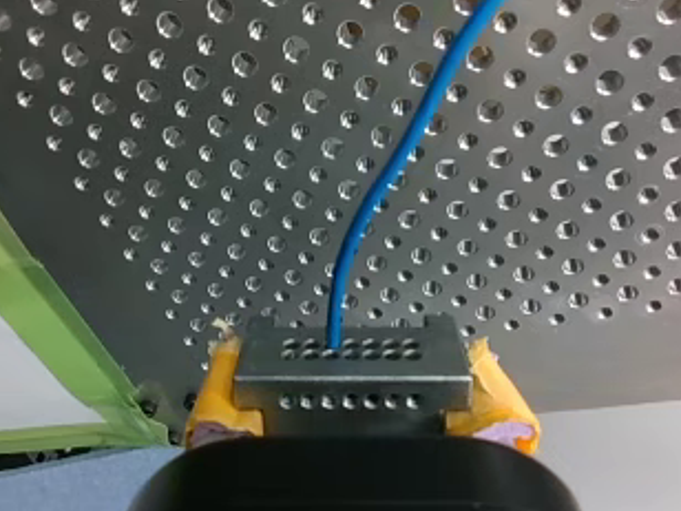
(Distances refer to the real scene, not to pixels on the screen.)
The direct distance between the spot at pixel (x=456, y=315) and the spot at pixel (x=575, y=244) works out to 0.06 metres.
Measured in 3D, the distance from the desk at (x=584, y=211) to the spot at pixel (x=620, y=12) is 0.08 metres.
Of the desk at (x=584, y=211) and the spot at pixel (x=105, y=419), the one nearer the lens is the desk at (x=584, y=211).
